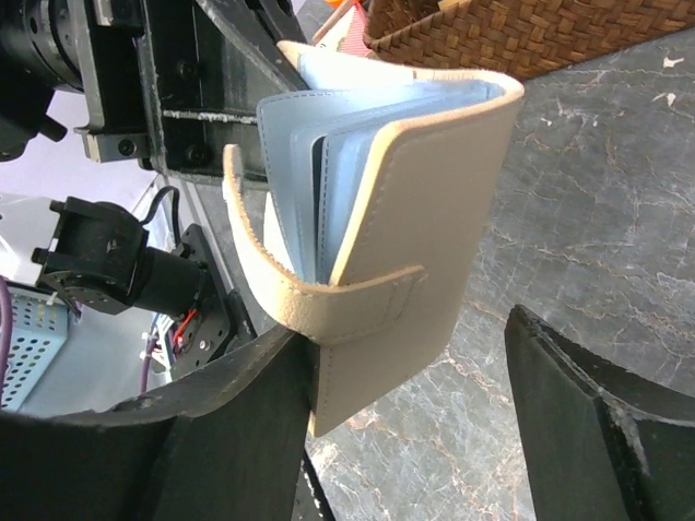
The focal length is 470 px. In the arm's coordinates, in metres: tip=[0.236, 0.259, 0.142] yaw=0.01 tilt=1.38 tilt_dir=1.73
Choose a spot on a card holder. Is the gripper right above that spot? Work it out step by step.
Card holder: at (426, 205)
Where the gripper would land: (412, 313)
Gap right in the image ≈ 0.029 m
Gap up in the image ≈ 0.013 m
Image right, in the arm's axes = (cos(yaw), sin(yaw)) = (cos(0.01), sin(0.01)) = (1.000, 0.010)
Image up, in the arm's axes = (-sin(yaw), cos(yaw)) = (-0.010, 1.000)
Move = gap right × image right + gap up × image up = 0.029 × (1.000, 0.010) + 0.013 × (-0.010, 1.000) = (0.029, 0.013) m
Goal = tip + move = (0.236, 0.259) + (0.029, 0.013) = (0.265, 0.272) m
Distance to move = √(0.029² + 0.013²) = 0.032 m
Lined up (within 0.02 m)? 0.032 ≥ 0.02, so no
